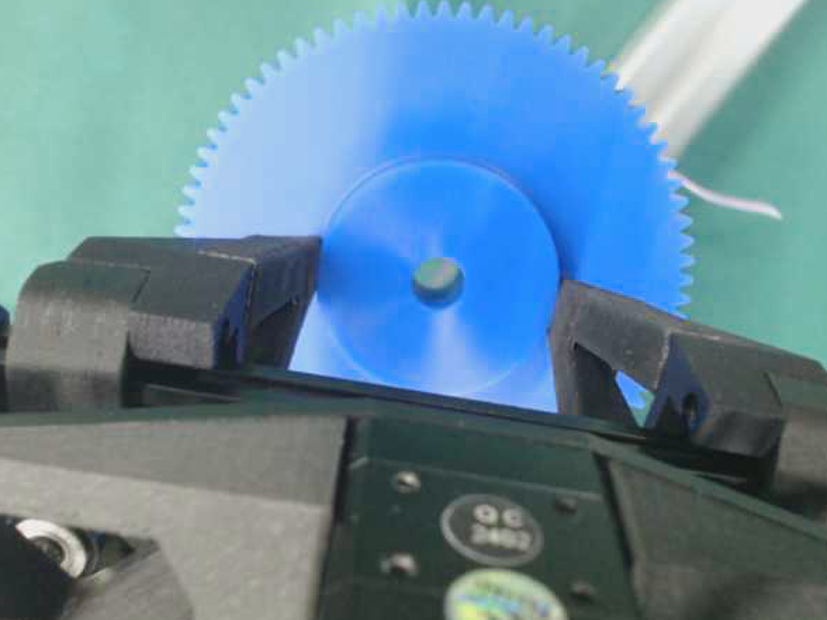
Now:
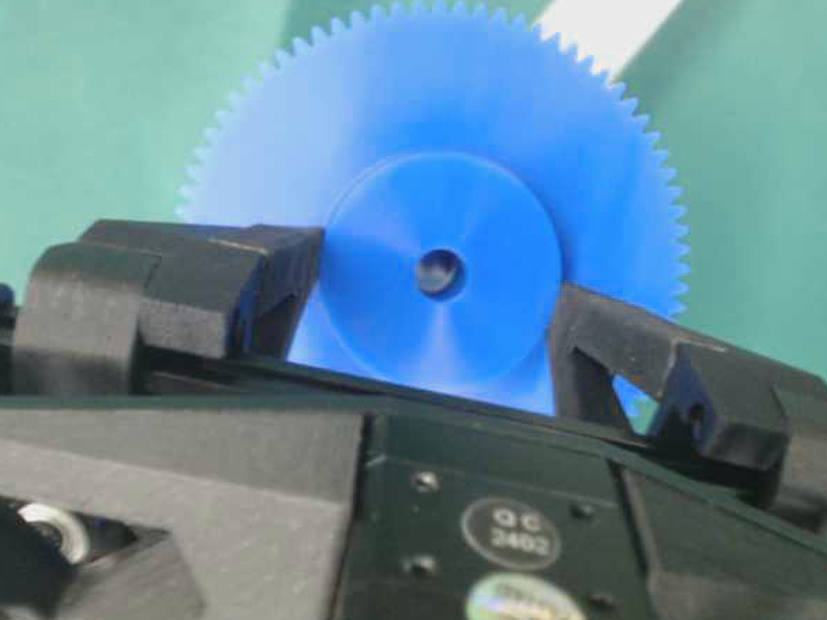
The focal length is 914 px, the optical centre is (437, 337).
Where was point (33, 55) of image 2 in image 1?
[171, 19]
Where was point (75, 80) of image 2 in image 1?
[212, 45]
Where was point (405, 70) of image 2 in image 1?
[614, 105]
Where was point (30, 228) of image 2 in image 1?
[167, 192]
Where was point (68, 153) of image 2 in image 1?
[204, 119]
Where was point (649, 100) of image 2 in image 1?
[786, 77]
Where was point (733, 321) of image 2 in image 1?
out of view
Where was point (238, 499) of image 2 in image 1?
moved
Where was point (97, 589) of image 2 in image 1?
moved
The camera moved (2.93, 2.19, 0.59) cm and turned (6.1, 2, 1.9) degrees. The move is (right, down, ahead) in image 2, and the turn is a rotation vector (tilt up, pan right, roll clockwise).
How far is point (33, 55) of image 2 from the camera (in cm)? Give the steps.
Match in image 1: (171, 19)
Lens distortion: small
With the camera's turn undone = (171, 19) rotated by (-6.1, -2, -1.9) degrees = (136, 131)
Shift in x = 136 − 33 = 103 px
Pixels from centre = 136 − 437 = -301 px
Depth = (focal length × move right − pixels from centre × move ahead) / shift = (914 × 2.93 − (-301) × 0.59) / 103 = (2678.02 − (-177.59)) / 103 = 2855.61 / 103 = 27.7 cm
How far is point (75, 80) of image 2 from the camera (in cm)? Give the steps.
Match in image 1: (212, 45)
Lens distortion: small
With the camera's turn undone = (212, 45) rotated by (-6.1, -2, -1.9) degrees = (177, 155)
Shift in x = 177 − 75 = 102 px
Pixels from centre = 177 − 437 = -260 px
Depth = (focal length × move right − pixels from centre × move ahead) / shift = (914 × 2.93 − (-260) × 0.59) / 102 = (2678.02 − (-153.4)) / 102 = 2831.42 / 102 = 27.8 cm
